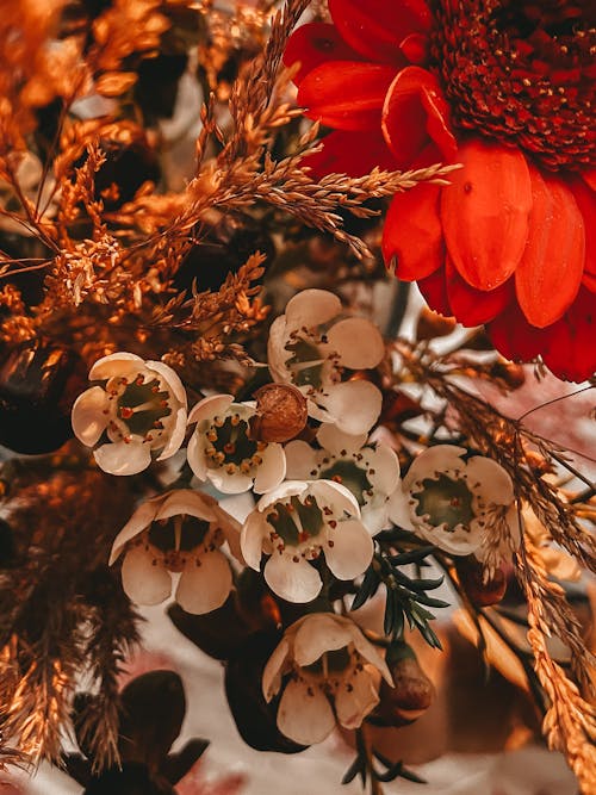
the cream colored petal located at (304, 714)–the white waxflower blossom located at (327, 359) distance (centimetres) = 4
